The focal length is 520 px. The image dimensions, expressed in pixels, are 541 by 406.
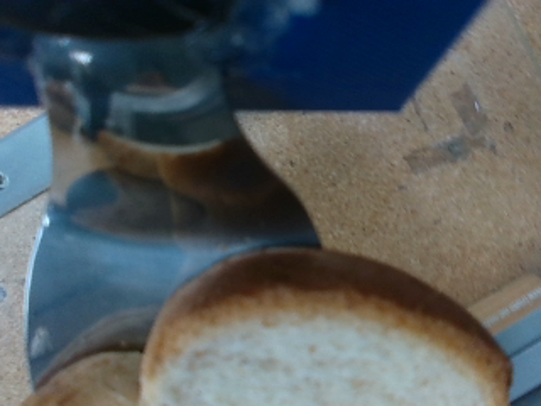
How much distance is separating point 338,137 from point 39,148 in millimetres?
140

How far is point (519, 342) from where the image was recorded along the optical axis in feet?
0.635

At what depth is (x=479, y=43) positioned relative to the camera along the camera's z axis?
248 millimetres

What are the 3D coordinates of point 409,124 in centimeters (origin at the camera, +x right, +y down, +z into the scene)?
(6.4, -3.7, 25.1)

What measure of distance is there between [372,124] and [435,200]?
49 millimetres

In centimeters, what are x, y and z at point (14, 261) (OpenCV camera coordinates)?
(-12.5, 2.9, 24.7)

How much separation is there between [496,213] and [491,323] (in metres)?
0.078

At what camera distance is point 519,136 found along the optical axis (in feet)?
0.836

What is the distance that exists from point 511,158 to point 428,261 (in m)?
0.065

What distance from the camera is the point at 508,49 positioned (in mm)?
250

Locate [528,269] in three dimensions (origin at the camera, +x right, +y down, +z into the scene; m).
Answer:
(0.126, 0.035, 0.262)

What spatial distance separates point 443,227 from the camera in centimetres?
25.8

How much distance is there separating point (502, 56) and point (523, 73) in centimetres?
1.3

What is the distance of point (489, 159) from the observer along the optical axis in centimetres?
25.5

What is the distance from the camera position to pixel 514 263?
262 mm

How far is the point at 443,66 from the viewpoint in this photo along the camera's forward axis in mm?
249

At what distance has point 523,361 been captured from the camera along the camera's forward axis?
19.2 cm
